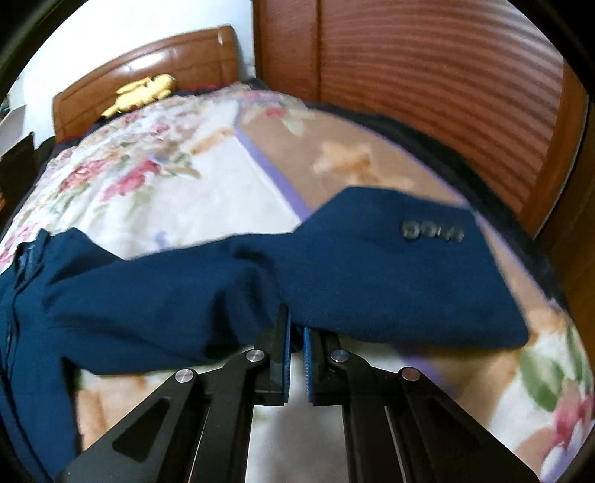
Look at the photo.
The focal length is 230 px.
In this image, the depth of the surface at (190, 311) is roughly 12 cm.
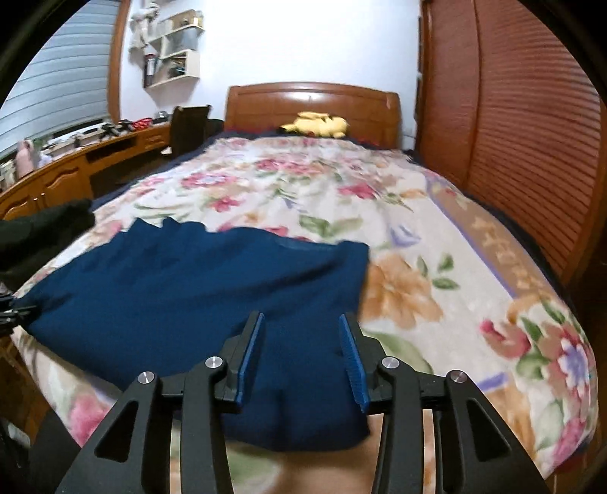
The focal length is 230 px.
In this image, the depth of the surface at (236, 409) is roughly 6 cm.
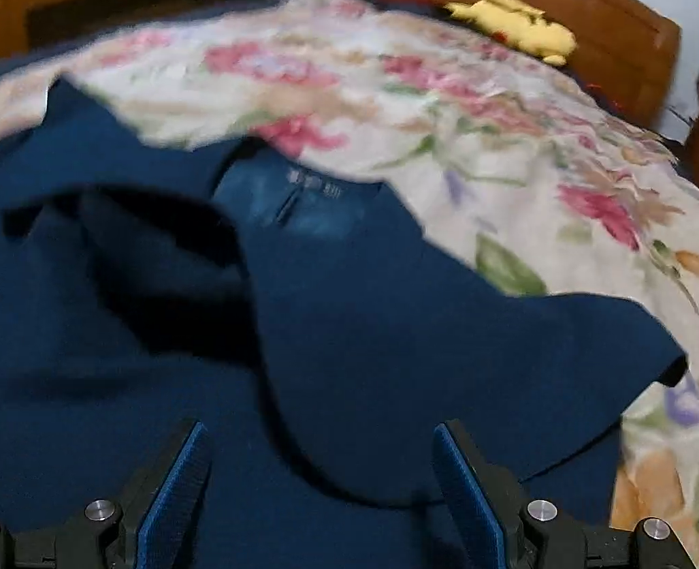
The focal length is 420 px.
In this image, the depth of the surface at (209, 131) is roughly 40 cm.
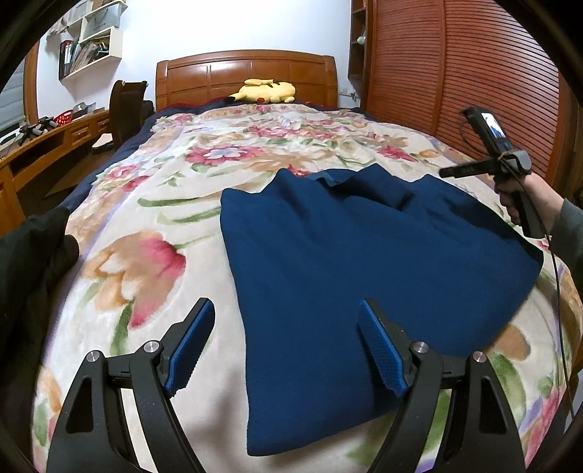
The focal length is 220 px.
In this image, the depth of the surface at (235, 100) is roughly 115 cm.
